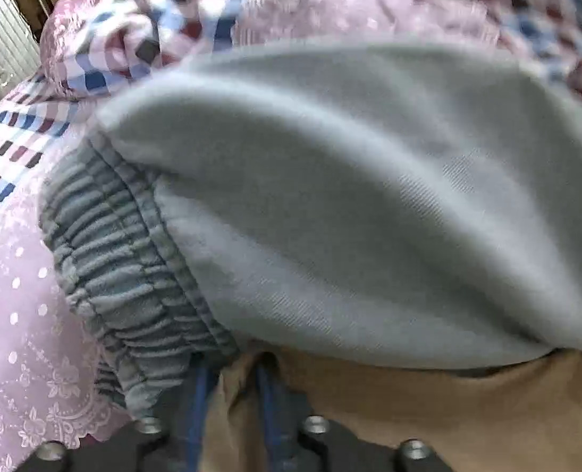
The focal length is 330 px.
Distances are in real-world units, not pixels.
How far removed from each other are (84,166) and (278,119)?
0.217 feet

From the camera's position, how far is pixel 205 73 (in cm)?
9.6

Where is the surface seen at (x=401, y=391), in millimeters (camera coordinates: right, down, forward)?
(44, 57, 111)

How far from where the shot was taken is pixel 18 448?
0.12 metres

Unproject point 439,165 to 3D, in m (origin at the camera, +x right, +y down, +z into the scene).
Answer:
(0.051, -0.025, 0.102)

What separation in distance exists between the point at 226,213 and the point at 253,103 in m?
0.04

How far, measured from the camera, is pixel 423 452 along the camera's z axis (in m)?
0.06

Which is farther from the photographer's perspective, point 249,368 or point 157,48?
point 157,48

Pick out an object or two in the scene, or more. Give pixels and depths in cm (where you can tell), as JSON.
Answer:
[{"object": "beige garment", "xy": [477, 440]}, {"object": "grey garment", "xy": [345, 202], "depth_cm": 9.7}]

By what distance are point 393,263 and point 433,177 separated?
0.03 metres

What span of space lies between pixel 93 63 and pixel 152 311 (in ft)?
1.05

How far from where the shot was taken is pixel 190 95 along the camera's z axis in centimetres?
8.9

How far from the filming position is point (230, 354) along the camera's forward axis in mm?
102

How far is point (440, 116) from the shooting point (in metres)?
0.11

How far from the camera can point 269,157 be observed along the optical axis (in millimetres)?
95

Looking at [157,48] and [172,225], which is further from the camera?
[157,48]

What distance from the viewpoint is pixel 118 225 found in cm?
9.5

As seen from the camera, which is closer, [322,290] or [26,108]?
[322,290]
